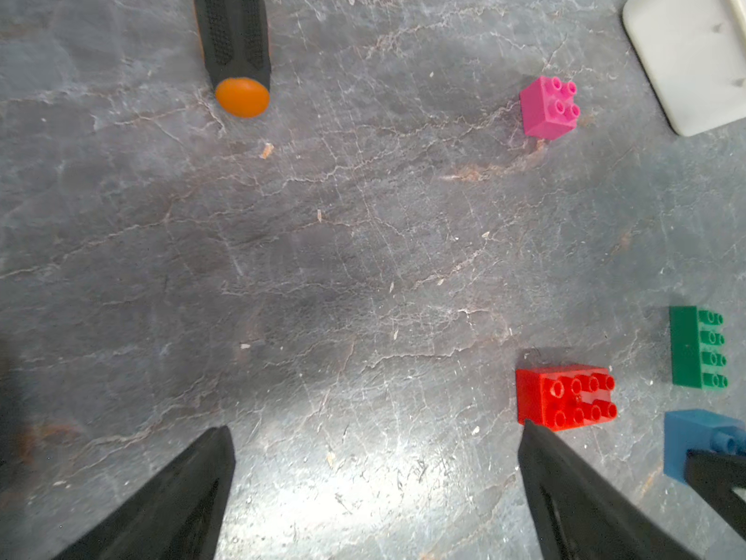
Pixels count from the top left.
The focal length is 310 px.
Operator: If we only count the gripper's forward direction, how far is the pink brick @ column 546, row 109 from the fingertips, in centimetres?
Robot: 17.8 cm in the pointing direction.
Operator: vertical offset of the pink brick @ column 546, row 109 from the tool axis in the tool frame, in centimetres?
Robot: Move 8.5 cm up.
